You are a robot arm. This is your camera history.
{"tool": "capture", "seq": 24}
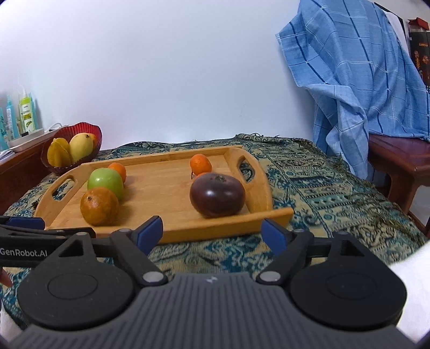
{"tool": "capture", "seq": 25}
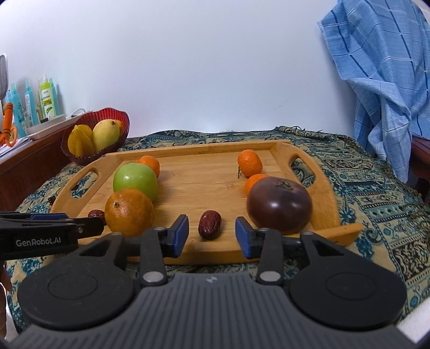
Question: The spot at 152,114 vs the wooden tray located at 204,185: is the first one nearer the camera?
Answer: no

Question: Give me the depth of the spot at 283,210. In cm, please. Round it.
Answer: 16 centimetres

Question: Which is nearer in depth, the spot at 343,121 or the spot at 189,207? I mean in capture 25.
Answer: the spot at 189,207

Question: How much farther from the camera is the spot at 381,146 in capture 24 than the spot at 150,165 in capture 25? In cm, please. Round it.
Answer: 14 centimetres

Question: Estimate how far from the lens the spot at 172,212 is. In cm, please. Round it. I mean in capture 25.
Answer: 24 centimetres

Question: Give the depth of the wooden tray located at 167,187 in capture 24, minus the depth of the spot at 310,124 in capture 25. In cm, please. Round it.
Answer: -32 centimetres

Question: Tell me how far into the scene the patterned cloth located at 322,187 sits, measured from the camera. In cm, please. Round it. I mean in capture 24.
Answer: 31 centimetres

